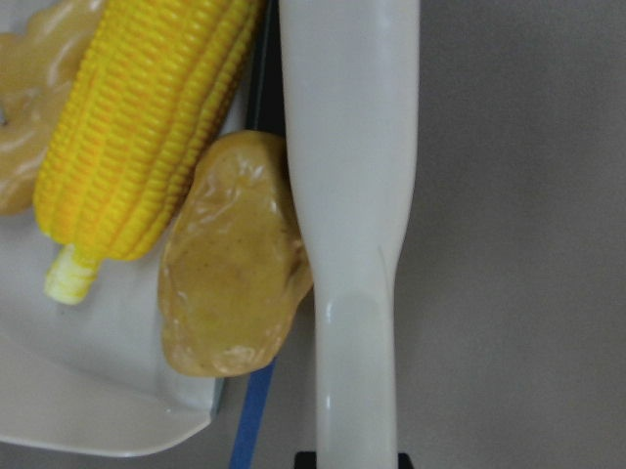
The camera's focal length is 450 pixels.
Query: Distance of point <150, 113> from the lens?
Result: ~15.3 cm
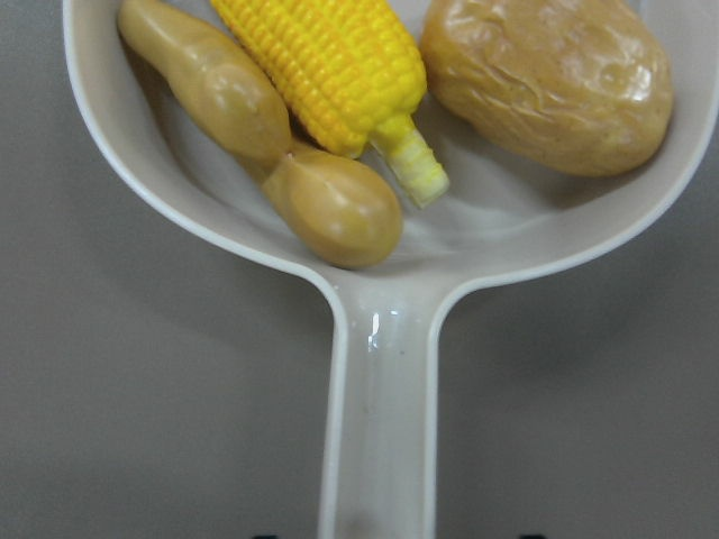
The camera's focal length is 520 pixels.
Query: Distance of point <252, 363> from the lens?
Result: ~21.4 cm
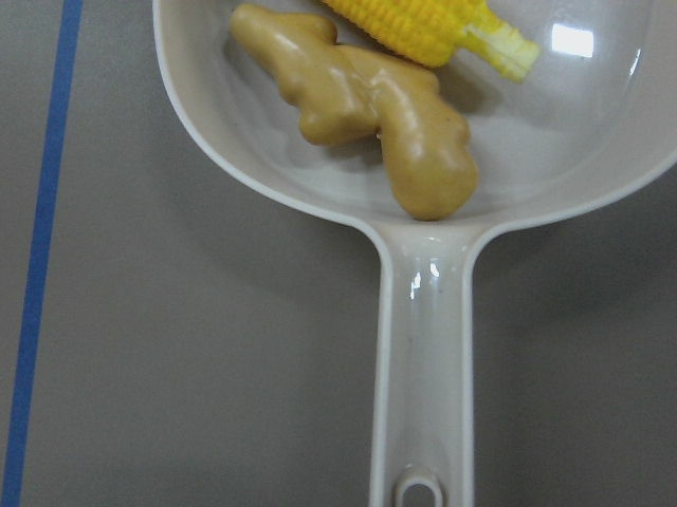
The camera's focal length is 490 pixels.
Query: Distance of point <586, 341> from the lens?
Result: ~22.4 cm
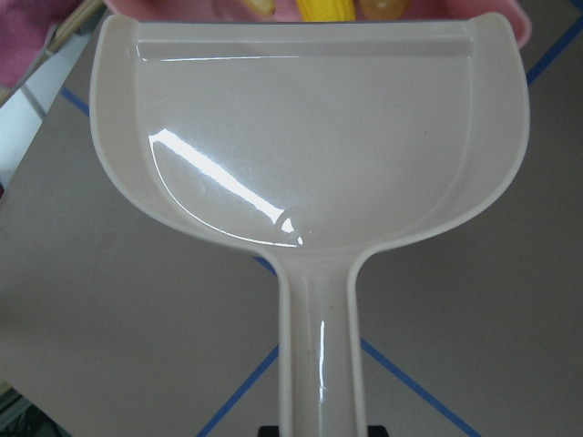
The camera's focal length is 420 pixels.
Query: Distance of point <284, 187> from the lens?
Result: ~21.8 cm
